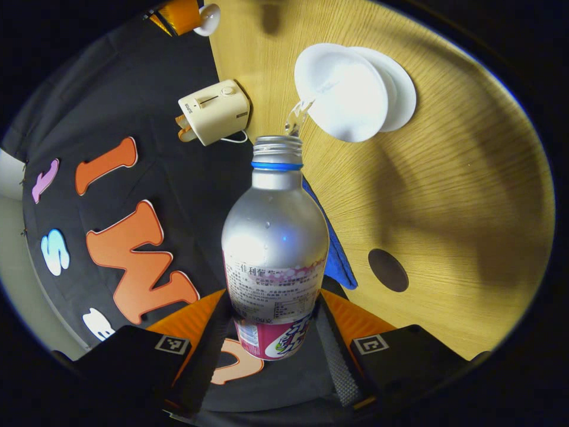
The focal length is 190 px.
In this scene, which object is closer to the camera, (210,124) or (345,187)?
(345,187)

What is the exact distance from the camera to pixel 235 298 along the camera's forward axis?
0.10 m

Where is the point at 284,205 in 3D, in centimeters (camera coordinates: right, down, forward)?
(0.0, -0.4, 9.1)

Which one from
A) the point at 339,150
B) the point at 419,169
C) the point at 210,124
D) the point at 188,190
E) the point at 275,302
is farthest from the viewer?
the point at 188,190

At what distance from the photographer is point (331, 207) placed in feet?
1.05

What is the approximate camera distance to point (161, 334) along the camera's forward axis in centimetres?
6.2

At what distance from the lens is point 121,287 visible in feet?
1.15

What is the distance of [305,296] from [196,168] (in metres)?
0.53

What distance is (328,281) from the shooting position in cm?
50.4

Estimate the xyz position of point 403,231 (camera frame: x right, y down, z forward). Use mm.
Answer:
(137, 22, 185)

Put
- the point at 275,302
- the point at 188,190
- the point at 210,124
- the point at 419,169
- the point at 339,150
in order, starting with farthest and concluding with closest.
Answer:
the point at 188,190, the point at 210,124, the point at 339,150, the point at 419,169, the point at 275,302

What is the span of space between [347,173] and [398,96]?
5.62 inches

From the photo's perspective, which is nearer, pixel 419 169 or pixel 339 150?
pixel 419 169

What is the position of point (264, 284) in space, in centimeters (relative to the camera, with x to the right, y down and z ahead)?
(-0.9, 4.1, 8.8)

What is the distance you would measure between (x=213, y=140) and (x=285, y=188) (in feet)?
1.53

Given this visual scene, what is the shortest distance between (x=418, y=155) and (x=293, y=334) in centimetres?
18.3

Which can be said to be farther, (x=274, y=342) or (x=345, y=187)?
(x=345, y=187)

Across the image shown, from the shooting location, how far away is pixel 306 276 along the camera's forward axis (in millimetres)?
92

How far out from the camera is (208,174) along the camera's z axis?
1.681ft

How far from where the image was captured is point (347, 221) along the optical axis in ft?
0.97

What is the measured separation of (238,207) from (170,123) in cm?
59.6

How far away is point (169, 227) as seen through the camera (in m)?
0.44

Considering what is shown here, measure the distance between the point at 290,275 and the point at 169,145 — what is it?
0.60 metres
